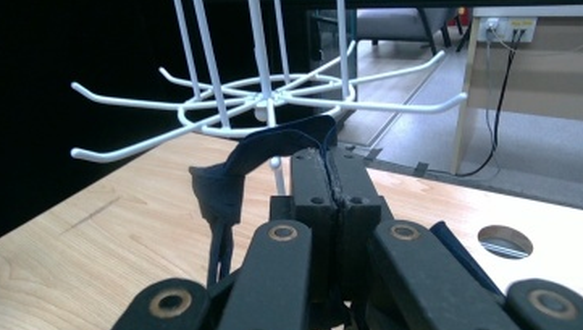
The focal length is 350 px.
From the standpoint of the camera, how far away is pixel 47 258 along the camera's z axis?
16.10 inches

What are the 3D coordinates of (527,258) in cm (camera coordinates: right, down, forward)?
(22.8, 9.0, 33.6)

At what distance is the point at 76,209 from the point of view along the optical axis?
19.19 inches

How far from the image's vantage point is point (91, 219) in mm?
465

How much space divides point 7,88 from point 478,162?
5.843 ft

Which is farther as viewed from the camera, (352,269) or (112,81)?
(112,81)

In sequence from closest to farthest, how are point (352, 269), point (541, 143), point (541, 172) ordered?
1. point (352, 269)
2. point (541, 172)
3. point (541, 143)

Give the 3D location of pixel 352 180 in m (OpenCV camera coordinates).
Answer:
(0.016, 0.004, 0.090)

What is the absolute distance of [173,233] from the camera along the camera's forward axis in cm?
42.2

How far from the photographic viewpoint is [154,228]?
433mm

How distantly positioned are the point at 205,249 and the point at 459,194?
309 mm

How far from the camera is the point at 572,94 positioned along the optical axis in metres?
1.192

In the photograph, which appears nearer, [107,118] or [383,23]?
[107,118]

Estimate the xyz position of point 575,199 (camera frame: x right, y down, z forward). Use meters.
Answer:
(1.106, 0.135, 1.347)

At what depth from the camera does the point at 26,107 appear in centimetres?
99.0

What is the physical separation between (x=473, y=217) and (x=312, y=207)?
374 millimetres

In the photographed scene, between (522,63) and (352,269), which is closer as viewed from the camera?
(352,269)

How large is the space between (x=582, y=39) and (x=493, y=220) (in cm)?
111.0

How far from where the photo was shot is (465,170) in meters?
1.584

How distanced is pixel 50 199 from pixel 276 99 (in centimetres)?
118.8

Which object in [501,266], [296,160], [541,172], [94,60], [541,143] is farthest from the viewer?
[541,143]

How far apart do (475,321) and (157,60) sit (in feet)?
4.801

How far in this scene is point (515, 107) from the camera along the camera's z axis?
129.2cm
